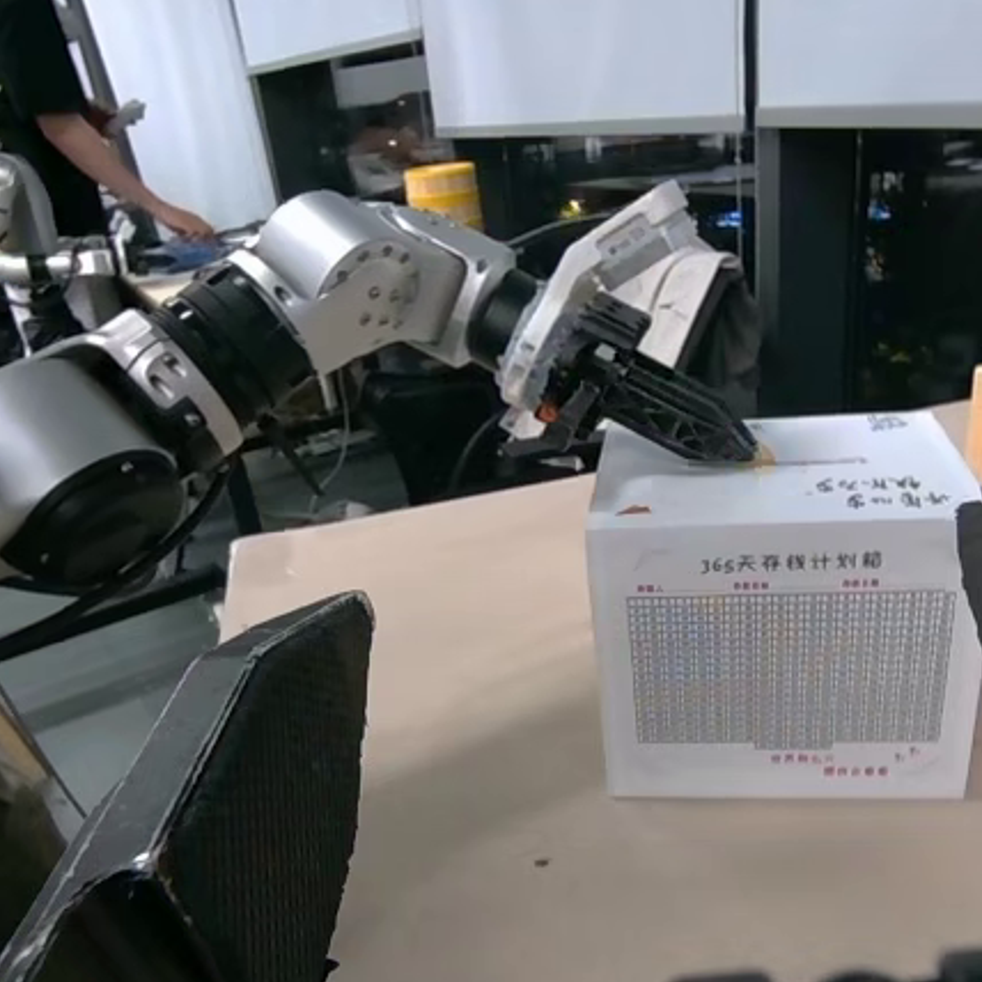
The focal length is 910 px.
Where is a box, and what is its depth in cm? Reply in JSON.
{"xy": [785, 634], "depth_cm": 37.5}
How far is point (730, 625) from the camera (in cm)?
38.0
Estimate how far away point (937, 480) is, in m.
0.368
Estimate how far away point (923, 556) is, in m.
0.347
